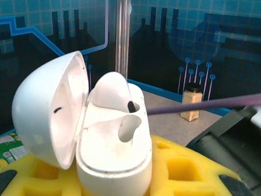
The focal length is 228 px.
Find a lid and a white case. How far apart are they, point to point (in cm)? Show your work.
Lid: at (47, 109), depth ≈ 5.2 cm
White case: at (114, 156), depth ≈ 5.5 cm
Gap in the image plane ≈ 2.0 cm
Depth gap = 5.5 − 5.2 = 0.3 cm
Straight-line distance = √(gap in the image plane² + depth gap²) = √(2.0² + 0.3²) = 2.0 cm
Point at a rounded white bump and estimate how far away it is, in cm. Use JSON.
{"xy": [113, 91], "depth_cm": 7.7}
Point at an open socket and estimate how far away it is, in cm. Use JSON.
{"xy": [129, 129], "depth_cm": 6.8}
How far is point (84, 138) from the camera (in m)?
0.061
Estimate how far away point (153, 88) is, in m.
0.898
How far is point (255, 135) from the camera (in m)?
0.142
